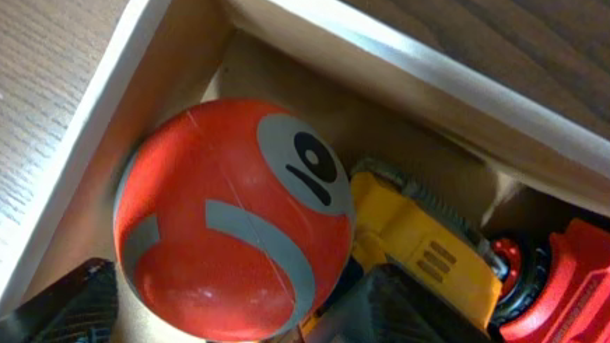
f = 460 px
Width across the red ball seen at (234, 207), please. Report lengths in m.
about 0.054 meters

Work out how far the red ball seen at (234, 207) is from the camera's viewpoint. Report lengths in m.
about 0.094 meters

